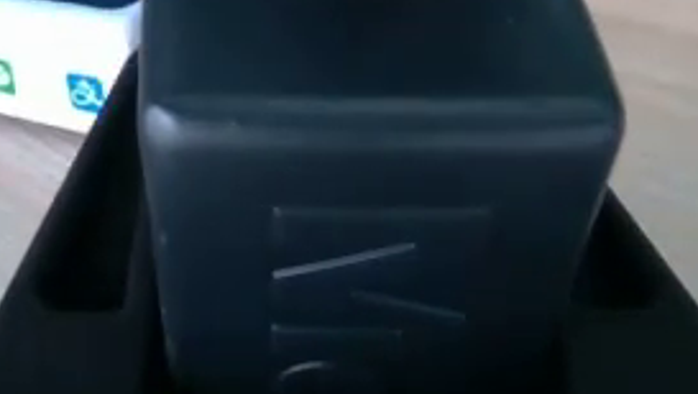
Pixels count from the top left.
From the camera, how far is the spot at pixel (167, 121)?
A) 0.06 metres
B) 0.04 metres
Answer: A
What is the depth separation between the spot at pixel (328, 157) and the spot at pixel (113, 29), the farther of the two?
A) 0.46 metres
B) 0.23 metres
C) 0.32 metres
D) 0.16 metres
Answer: B
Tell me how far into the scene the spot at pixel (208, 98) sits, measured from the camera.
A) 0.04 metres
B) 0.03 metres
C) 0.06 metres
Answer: C
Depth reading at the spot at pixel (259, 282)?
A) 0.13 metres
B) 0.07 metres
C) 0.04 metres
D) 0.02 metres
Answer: B
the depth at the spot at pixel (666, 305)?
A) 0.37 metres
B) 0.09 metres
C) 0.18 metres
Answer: B
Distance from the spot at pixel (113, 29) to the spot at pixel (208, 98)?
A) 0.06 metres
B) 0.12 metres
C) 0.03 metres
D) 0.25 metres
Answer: D
